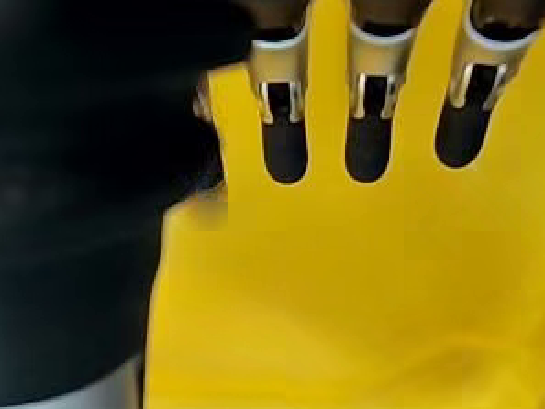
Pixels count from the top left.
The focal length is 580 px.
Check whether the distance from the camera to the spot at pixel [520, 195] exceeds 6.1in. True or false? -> true
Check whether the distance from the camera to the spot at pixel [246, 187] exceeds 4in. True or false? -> true
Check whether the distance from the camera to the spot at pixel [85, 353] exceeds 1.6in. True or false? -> true
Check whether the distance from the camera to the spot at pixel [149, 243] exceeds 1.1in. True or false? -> true
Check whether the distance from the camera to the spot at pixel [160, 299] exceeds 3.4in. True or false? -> true
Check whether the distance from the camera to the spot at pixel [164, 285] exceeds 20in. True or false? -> false
